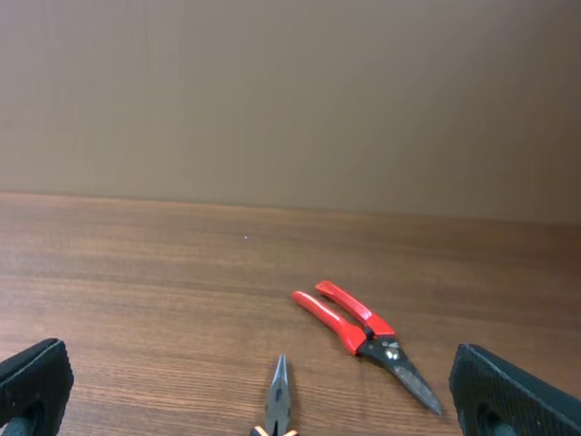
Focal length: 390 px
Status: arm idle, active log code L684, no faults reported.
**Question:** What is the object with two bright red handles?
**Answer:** A pair of snips or shears

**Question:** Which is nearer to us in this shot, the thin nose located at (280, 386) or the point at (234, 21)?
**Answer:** The thin nose located at (280, 386)

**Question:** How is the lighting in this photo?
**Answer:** Fairly dim, darker toward the right

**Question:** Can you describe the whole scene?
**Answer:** A brown wood-grain surface stands in front of a plain wall. A red-handled cutting tool lies on it, and the pointed dark jaws of a plier-like tool show at the bottom edge. Dark gripper fingers are visible at the lower left and right.

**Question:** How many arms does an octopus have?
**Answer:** Eight

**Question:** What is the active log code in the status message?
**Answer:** L684

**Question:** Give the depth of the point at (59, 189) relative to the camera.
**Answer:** 63.5 cm

